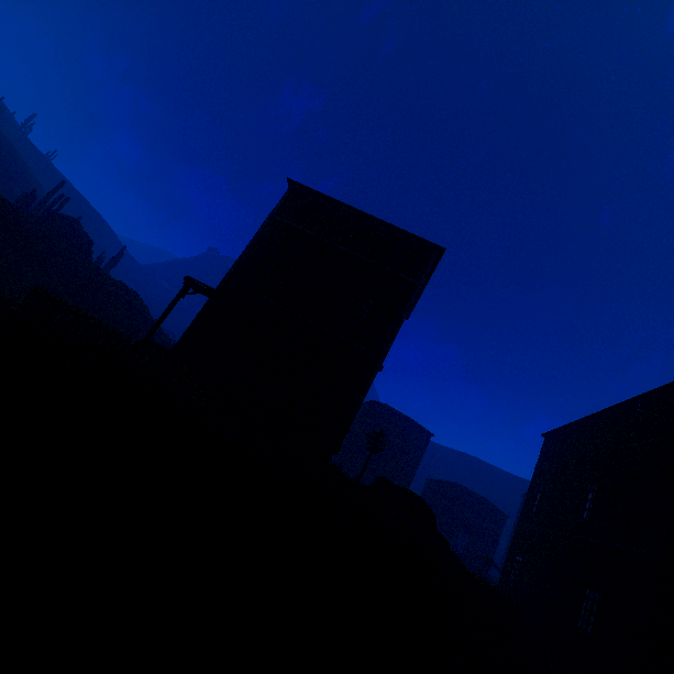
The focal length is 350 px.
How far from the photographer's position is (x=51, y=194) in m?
36.0

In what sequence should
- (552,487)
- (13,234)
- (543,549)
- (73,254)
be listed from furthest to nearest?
(73,254) → (13,234) → (552,487) → (543,549)

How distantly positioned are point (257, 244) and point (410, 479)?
1318 inches

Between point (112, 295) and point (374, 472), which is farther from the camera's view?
point (374, 472)

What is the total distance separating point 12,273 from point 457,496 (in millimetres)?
45768

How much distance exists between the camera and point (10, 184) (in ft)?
153

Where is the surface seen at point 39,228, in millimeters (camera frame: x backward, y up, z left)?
(-26625, 8192, 22376)

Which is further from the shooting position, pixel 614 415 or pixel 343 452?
pixel 343 452

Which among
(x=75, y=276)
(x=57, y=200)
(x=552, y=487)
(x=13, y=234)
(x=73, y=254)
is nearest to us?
(x=552, y=487)

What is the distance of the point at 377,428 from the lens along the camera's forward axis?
4085 centimetres

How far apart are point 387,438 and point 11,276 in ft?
117

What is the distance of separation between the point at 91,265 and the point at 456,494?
44.3 meters

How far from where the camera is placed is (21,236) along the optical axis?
24.1m

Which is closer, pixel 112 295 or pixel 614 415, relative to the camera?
pixel 614 415

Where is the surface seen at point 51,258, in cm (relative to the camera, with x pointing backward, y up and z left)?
(-2576, 569, 2080)

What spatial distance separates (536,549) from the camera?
18229mm

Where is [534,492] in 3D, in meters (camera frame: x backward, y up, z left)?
(-21.68, -9.62, -12.31)

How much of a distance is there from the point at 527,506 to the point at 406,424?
20.0 meters

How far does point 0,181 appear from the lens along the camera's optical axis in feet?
148

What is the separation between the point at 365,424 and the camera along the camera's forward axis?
40699 mm

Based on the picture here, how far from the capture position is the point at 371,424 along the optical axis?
40822mm

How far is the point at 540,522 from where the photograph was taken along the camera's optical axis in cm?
1908

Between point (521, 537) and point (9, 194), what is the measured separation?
66546 mm
